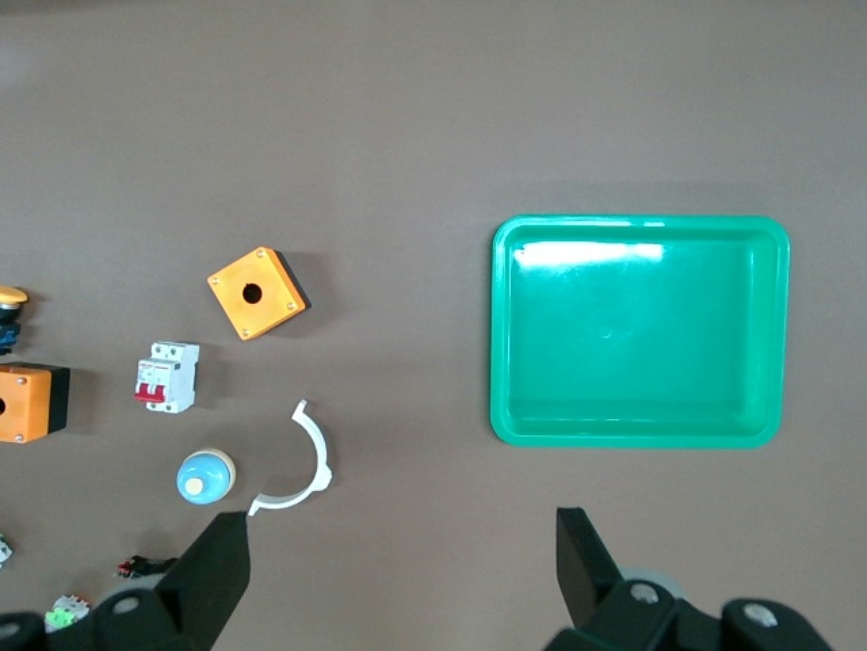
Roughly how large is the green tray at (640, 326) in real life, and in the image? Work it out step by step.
Actual size ≈ 33.4 cm
Edge pixels: (492, 329), (785, 333)
Apparent size = √((785 − 492)² + (333 − 329)²) = 293 px
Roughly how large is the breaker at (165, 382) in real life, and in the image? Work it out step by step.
Actual size ≈ 7.7 cm
Edge pixels: (163, 411), (169, 342)
Apparent size = √((169 − 163)² + (411 − 342)²) = 69 px
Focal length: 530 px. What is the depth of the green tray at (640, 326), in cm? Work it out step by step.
Depth = focal length × actual size / apparent size = 530 × 33.4 / 293 = 60.4 cm
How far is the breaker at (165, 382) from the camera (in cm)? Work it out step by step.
Depth = focal length × actual size / apparent size = 530 × 7.7 / 69 = 59.1 cm
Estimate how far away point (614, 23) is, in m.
0.596
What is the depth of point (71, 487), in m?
0.650
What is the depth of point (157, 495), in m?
0.649
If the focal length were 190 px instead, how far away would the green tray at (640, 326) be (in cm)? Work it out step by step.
Depth = focal length × actual size / apparent size = 190 × 33.4 / 293 = 21.7 cm
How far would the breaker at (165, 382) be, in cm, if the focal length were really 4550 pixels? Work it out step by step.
Depth = focal length × actual size / apparent size = 4550 × 7.7 / 69 = 507.8 cm
